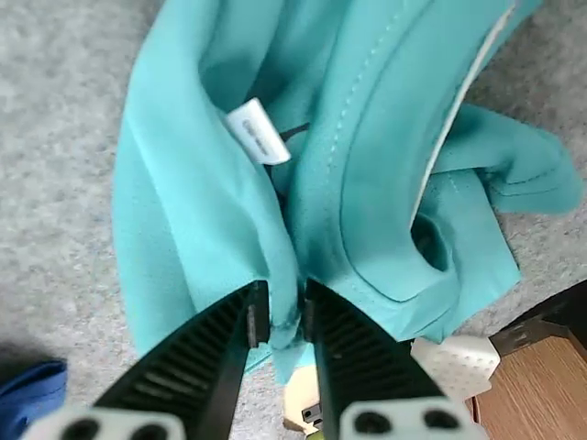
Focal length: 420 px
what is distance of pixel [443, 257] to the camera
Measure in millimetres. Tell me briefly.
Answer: About 166 millimetres from the camera.
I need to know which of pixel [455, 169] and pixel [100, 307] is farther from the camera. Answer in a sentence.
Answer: Pixel [100, 307] is the more distant one.
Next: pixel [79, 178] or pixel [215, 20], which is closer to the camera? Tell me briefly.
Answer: Looks like pixel [215, 20].
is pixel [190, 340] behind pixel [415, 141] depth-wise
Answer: Nope.
